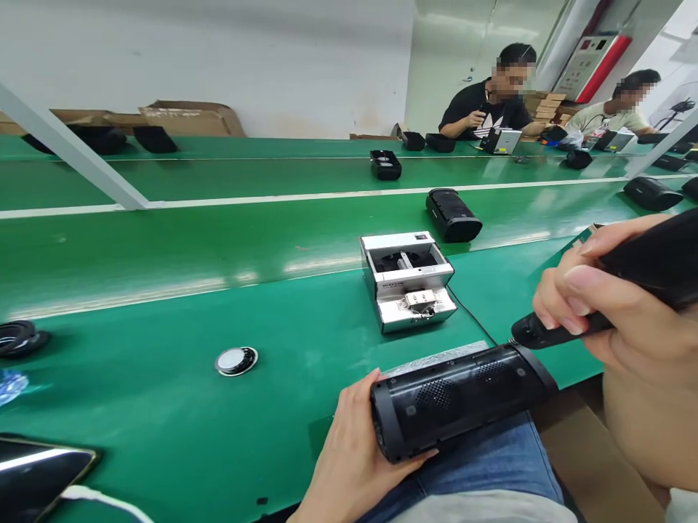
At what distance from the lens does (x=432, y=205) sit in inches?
25.03

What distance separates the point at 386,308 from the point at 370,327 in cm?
8.5

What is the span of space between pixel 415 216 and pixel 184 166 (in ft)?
3.371

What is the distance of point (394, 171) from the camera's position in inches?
34.13

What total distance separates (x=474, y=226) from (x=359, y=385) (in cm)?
49.8

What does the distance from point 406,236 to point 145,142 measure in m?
1.290

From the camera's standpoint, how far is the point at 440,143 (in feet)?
3.746

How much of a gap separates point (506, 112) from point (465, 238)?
5.399 feet

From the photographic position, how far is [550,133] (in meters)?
0.967

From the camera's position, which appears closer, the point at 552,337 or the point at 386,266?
the point at 552,337

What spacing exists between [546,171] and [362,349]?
1729 mm

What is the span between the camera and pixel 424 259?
0.399 metres

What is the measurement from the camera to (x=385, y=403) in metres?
0.253

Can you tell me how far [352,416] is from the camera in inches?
10.92

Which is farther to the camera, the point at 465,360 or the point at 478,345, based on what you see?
the point at 478,345

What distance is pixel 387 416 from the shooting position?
0.790ft

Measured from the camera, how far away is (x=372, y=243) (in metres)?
0.385

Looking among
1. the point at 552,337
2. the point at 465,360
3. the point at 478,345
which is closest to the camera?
the point at 552,337

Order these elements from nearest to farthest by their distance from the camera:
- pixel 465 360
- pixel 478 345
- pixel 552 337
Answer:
pixel 552 337
pixel 465 360
pixel 478 345

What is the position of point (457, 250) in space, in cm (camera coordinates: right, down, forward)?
(29.8, -4.3, 58.1)

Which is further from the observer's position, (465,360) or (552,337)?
(465,360)

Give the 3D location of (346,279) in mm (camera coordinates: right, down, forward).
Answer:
(-2, 51, 519)

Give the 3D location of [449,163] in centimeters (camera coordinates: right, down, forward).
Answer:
(62.0, -81.8, 131.0)
